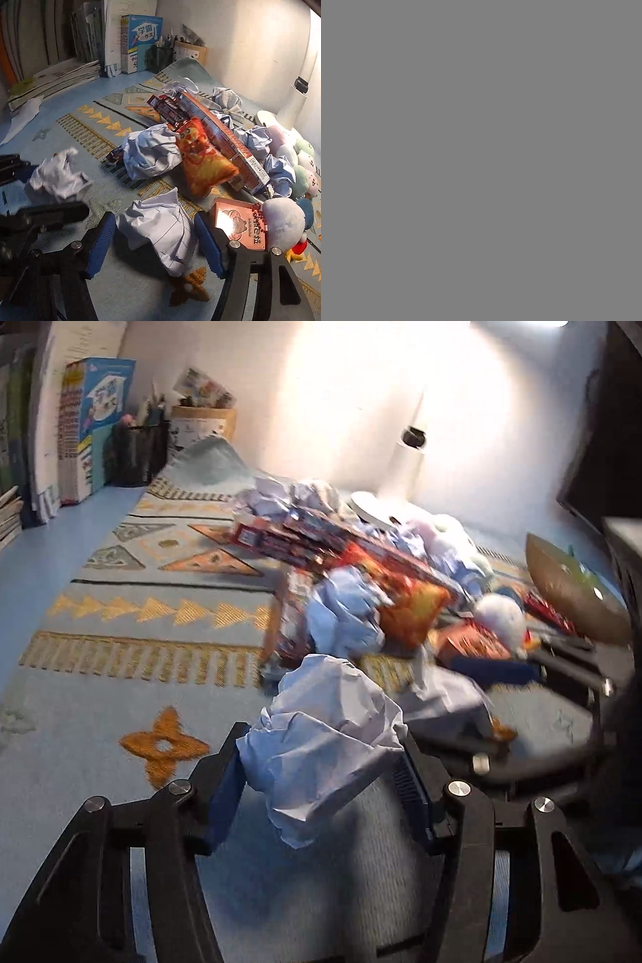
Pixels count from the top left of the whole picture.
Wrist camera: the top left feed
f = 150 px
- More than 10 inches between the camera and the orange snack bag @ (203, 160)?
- No
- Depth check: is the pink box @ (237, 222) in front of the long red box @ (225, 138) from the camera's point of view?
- Yes
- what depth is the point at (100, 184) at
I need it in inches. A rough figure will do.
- 6 inches
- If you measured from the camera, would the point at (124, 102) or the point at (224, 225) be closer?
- The point at (224, 225)
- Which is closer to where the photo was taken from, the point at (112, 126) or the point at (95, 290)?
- The point at (95, 290)
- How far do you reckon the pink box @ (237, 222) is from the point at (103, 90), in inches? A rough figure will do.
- 15 inches
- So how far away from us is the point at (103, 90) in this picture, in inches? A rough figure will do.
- 13 inches
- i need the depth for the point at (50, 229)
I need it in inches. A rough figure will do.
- 3 inches
